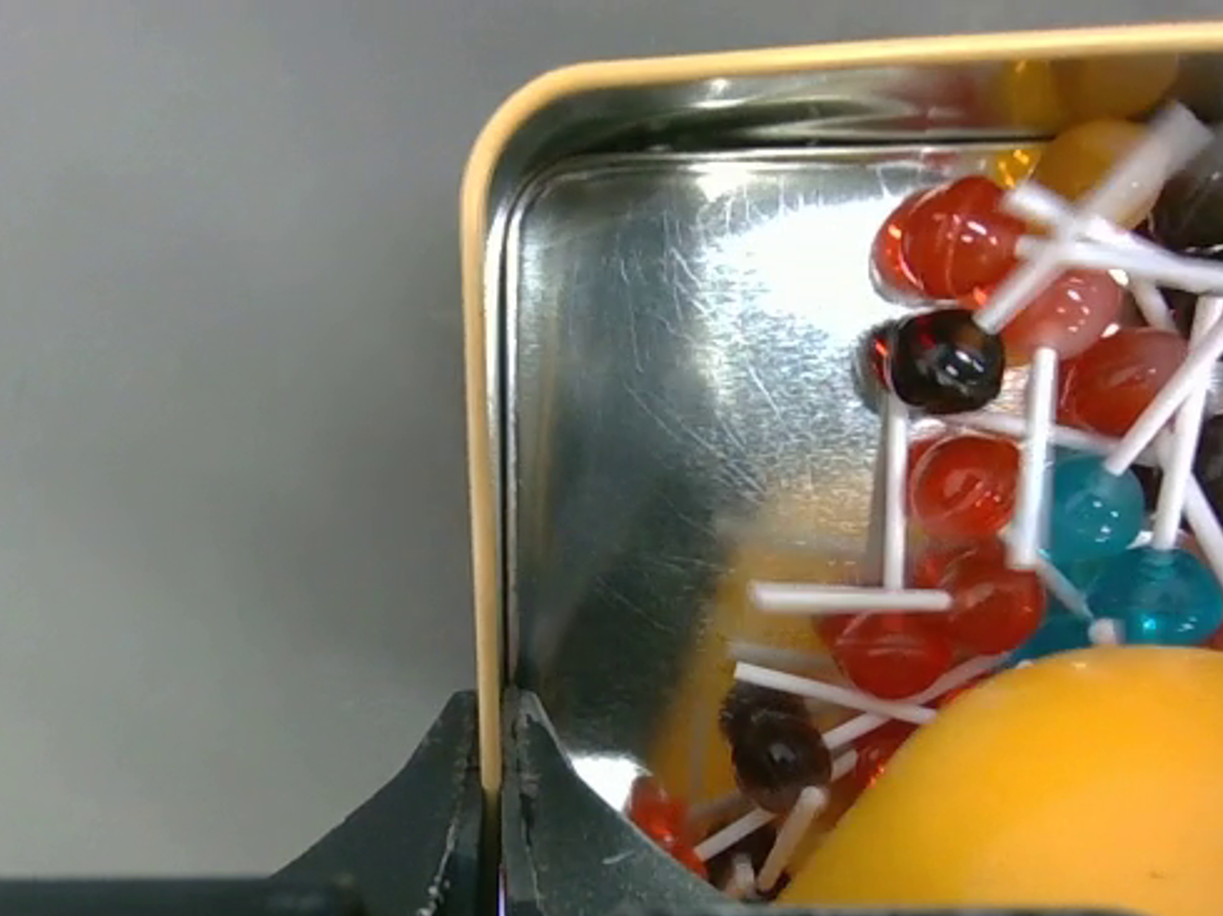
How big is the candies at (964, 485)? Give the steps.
True size ≈ 1.4 cm
Edges: (964, 438), (964, 545)
Apparent size = 545 − 438 = 107 px
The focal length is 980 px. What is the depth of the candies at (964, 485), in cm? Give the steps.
Distance = focal length × true size ÷ apparent size = 980 × 1.4 ÷ 107 = 12.8 cm
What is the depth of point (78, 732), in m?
0.179
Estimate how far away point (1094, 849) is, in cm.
8.4
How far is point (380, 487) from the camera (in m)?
0.156
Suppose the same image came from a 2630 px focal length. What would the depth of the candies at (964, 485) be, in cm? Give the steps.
Distance = focal length × true size ÷ apparent size = 2630 × 1.4 ÷ 107 = 34.4 cm
